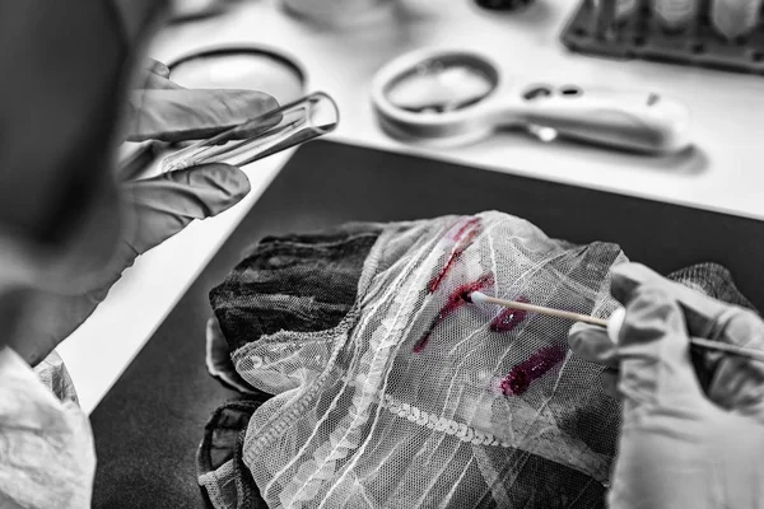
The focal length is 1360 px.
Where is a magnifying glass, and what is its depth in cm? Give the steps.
Pixel: (527, 106)
Edges: (372, 88), (688, 126)
Apparent size = sqrt((688 - 372)**2 + (126 - 88)**2) = 318 px
Real size ~ 20.5 cm
Depth = focal length * real size / apparent size = 1360 * 20.5 / 318 = 87.7 cm
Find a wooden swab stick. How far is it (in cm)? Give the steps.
Pixel: (536, 309)
Edges: (470, 295), (606, 323)
Apparent size = sqrt((606 - 470)**2 + (323 - 295)**2) = 139 px
Real size ~ 6.8 cm
Depth = focal length * real size / apparent size = 1360 * 6.8 / 139 = 66.5 cm
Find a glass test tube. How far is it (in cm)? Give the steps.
Pixel: (261, 135)
Edges: (162, 169), (338, 110)
Apparent size = sqrt((338 - 162)**2 + (169 - 110)**2) = 186 px
Real size ~ 10.0 cm
Depth = focal length * real size / apparent size = 1360 * 10.0 / 186 = 73.1 cm
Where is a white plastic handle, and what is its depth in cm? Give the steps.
Pixel: (609, 117)
Edges: (513, 104), (688, 129)
Apparent size = sqrt((688 - 513)**2 + (129 - 104)**2) = 177 px
Real size ~ 10.9 cm
Depth = focal length * real size / apparent size = 1360 * 10.9 / 177 = 83.8 cm
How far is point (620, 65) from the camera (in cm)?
91.6
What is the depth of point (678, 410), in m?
0.572
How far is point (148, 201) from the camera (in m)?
0.681
